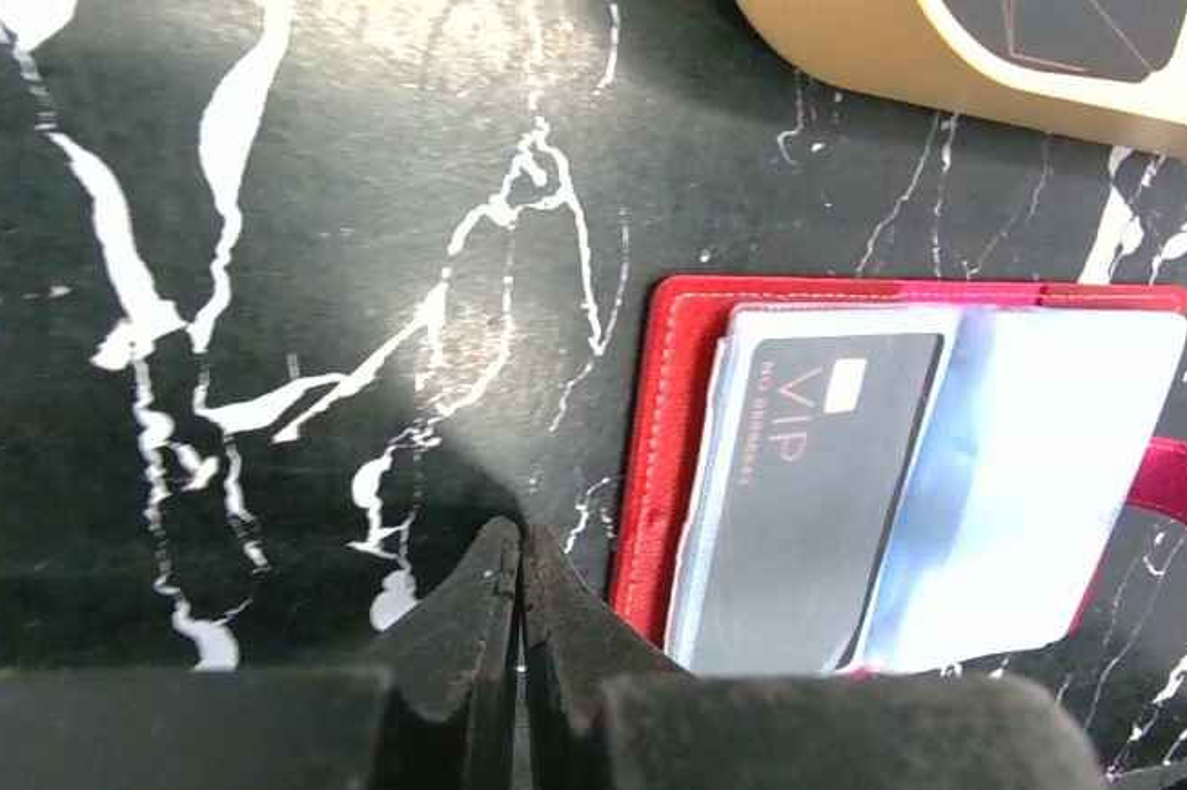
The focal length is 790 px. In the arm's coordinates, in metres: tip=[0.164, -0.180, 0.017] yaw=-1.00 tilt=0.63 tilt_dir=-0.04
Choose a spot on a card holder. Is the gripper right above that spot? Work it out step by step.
Card holder: at (1051, 401)
Spot straight below the gripper: (510, 530)
Offset right in the picture ~ 0.131 m
Offset up in the picture ~ 0.015 m
Picture right, in the arm's axes = (cos(yaw), sin(yaw)) = (cos(-1.00), sin(-1.00)) = (0.540, -0.841)
Picture up, in the arm's axes = (-sin(yaw), cos(yaw)) = (0.841, 0.540)
Move = offset right * picture right + offset up * picture up = 0.131 * (0.540, -0.841) + 0.015 * (0.841, 0.540) = (0.083, -0.102) m
Goal = tip + move = (0.164, -0.180) + (0.083, -0.102) = (0.247, -0.282) m
Length of the move = sqrt(0.083**2 + (-0.102)**2) = 0.132 m
Lined up (within 0.02 m)? 0.132 >= 0.02, so no
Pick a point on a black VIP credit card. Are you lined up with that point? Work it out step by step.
Black VIP credit card: at (820, 432)
Spot straight below the gripper: (510, 530)
Offset right in the picture ~ 0.062 m
Offset up in the picture ~ 0.016 m
Picture right, in the arm's axes = (cos(yaw), sin(yaw)) = (cos(-1.00), sin(-1.00)) = (0.540, -0.841)
Picture up, in the arm's axes = (-sin(yaw), cos(yaw)) = (0.841, 0.540)
Move = offset right * picture right + offset up * picture up = 0.062 * (0.540, -0.841) + 0.016 * (0.841, 0.540) = (0.047, -0.044) m
Goal = tip + move = (0.164, -0.180) + (0.047, -0.044) = (0.211, -0.224) m
Length of the move = sqrt(0.047**2 + (-0.044)**2) = 0.064 m
Lined up (within 0.02 m)? 0.064 >= 0.02, so no
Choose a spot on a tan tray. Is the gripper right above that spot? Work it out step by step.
Tan tray: at (1147, 55)
Spot straight below the gripper: (510, 530)
Offset right in the picture ~ 0.099 m
Offset up in the picture ~ 0.085 m
Picture right, in the arm's axes = (cos(yaw), sin(yaw)) = (cos(-1.00), sin(-1.00)) = (0.540, -0.841)
Picture up, in the arm's axes = (-sin(yaw), cos(yaw)) = (0.841, 0.540)
Move = offset right * picture right + offset up * picture up = 0.099 * (0.540, -0.841) + 0.085 * (0.841, 0.540) = (0.125, -0.037) m
Goal = tip + move = (0.164, -0.180) + (0.125, -0.037) = (0.289, -0.217) m
Length of the move = sqrt(0.125**2 + (-0.037)**2) = 0.130 m
Lined up (within 0.02 m)? 0.130 >= 0.02, so no
